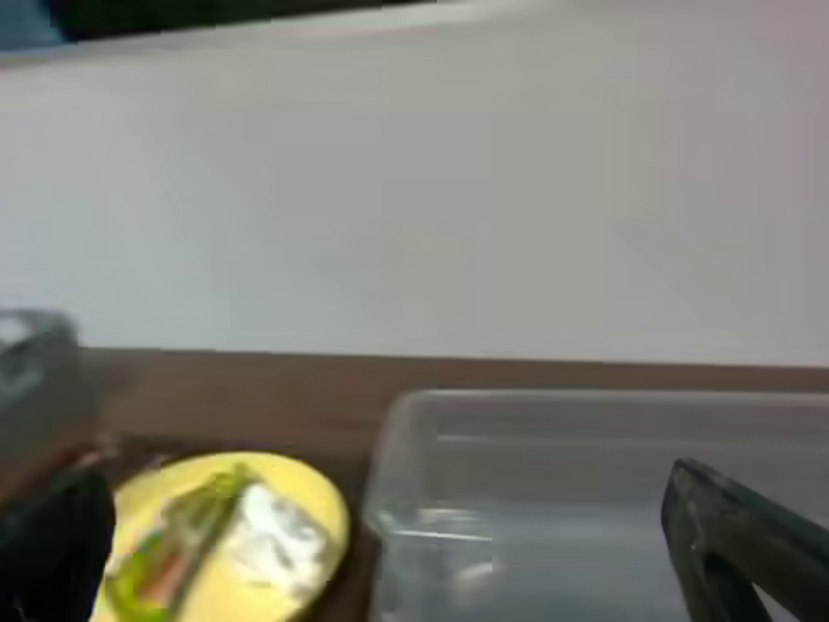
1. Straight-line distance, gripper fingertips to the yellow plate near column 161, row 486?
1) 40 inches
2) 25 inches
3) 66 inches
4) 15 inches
4
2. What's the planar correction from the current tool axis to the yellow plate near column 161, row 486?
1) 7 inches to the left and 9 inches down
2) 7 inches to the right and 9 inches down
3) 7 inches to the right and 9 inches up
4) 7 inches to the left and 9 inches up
1
